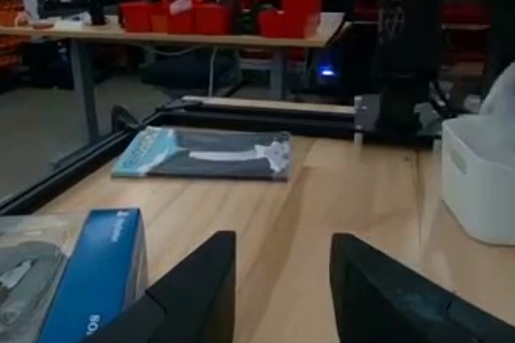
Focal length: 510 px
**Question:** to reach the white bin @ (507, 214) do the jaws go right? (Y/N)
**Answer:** Y

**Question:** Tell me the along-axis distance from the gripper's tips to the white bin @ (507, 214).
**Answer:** approx. 31.4 cm

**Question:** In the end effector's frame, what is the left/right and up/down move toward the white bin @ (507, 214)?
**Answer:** right 22.3 cm, down 13.2 cm

